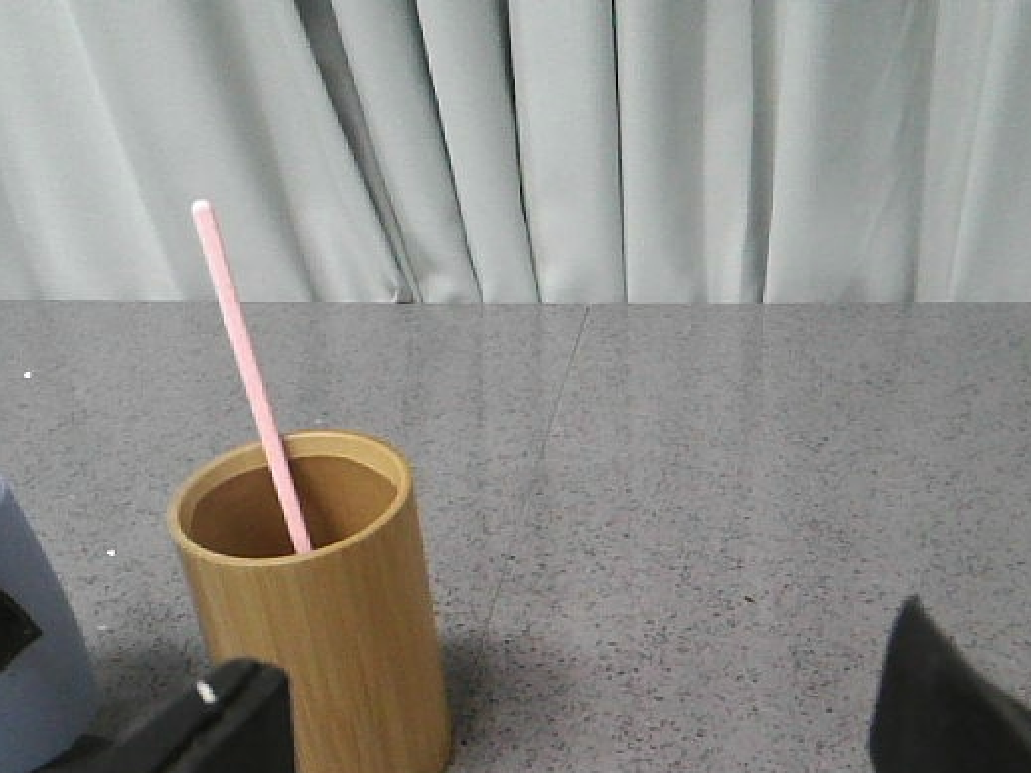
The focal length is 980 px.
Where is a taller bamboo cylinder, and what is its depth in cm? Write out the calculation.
Position in the image: (316, 626)
Endpoints: (218, 661), (434, 607)
Size in pixels = √((434 − 218)² + (661 − 607)²) = 223 px
Physical size ≈ 7.5 cm
Depth = focal length × physical size ÷ size in pixels = 980 × 7.5 ÷ 223 = 33.0 cm
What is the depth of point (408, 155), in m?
0.745
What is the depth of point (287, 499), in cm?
35.8
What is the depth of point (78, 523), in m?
0.563
